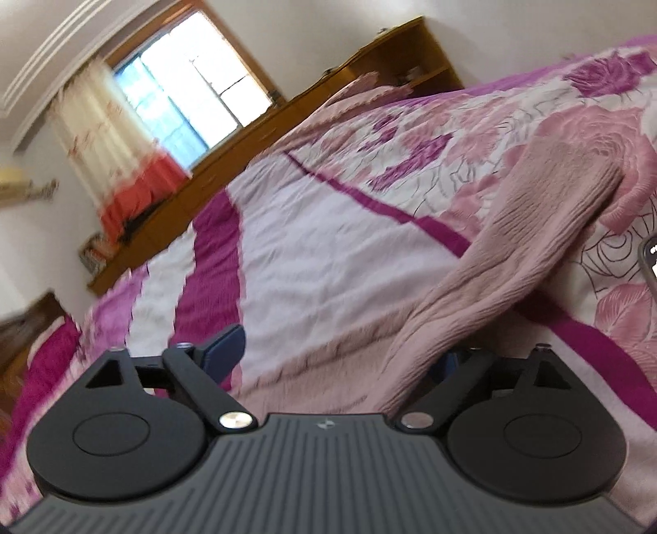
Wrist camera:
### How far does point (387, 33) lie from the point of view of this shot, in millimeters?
approx. 1504 millimeters

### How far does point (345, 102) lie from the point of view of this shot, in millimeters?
approx. 875 millimeters

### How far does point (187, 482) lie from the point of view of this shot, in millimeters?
approx. 37 millimeters

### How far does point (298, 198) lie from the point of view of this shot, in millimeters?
approx. 579 millimeters

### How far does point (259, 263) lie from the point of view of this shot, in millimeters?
approx. 431 millimeters

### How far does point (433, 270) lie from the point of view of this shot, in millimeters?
approx. 195 millimeters

